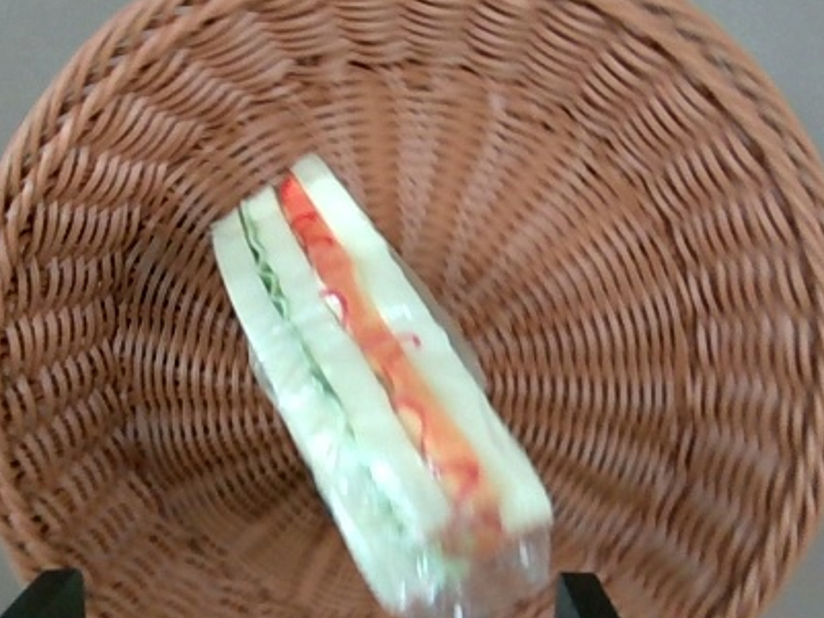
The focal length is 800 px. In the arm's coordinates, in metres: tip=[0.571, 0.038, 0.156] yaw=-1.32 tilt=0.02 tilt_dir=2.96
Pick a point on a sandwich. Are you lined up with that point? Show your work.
Sandwich: pixel (377, 389)
Where the gripper would land: (338, 504)
Error right in the image ≈ 0.010 m
Error up in the image ≈ 0.027 m
Image right, in the arm's axes = (cos(yaw), sin(yaw)) = (cos(-1.32), sin(-1.32)) = (0.248, -0.969)
Image up, in the arm's axes = (-sin(yaw), cos(yaw)) = (0.969, 0.248)
Move = error right × image right + error up × image up = 0.010 × (0.248, -0.969) + 0.027 × (0.969, 0.248) = (0.029, -0.003) m
Goal = tip + move = (0.571, 0.038) + (0.029, -0.003) = (0.600, 0.035) m
Distance to move = √(0.029² + (-0.003)²) = 0.029 m
Lined up (within 0.02 m)? 0.029 ≥ 0.02, so no
